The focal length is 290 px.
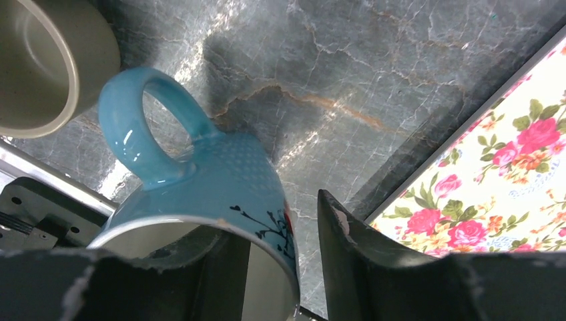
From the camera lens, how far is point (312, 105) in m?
0.177

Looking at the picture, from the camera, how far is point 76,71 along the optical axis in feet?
0.372

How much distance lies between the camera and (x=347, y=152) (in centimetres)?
19.3

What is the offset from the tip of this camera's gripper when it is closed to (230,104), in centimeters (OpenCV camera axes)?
(-3.3, -5.3, 2.7)

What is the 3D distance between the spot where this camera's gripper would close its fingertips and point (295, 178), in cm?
5.4

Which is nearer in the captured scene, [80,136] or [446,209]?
[80,136]

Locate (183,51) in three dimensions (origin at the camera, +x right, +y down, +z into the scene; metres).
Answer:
(-0.058, -0.062, 0.161)

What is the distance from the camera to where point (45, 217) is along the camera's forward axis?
20.6 centimetres

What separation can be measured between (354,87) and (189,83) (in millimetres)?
98

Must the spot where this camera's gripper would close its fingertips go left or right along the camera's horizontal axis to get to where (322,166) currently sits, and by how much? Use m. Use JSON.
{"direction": "right", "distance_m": 0.026}

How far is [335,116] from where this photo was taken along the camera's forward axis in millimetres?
181

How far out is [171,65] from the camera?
165 millimetres

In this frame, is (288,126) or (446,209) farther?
(446,209)

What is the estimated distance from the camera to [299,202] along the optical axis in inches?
8.34

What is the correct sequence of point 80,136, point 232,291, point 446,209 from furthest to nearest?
1. point 446,209
2. point 80,136
3. point 232,291

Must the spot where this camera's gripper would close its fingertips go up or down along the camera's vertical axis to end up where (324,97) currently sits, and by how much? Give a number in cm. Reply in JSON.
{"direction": "up", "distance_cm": 5.7}

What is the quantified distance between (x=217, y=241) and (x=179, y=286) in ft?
0.125

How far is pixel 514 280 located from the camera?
0.106ft

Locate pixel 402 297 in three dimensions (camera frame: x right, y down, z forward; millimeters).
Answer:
(19, 22, 47)

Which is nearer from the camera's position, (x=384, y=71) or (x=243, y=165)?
(x=243, y=165)

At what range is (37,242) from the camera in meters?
0.216

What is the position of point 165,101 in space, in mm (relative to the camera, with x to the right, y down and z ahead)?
(-52, -25, 123)

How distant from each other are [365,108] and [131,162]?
13.5cm

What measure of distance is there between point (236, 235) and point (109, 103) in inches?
2.26

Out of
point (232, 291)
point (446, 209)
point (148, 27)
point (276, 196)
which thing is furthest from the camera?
point (446, 209)

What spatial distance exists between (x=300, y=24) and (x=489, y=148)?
0.481ft

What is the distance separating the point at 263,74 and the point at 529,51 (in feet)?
0.504
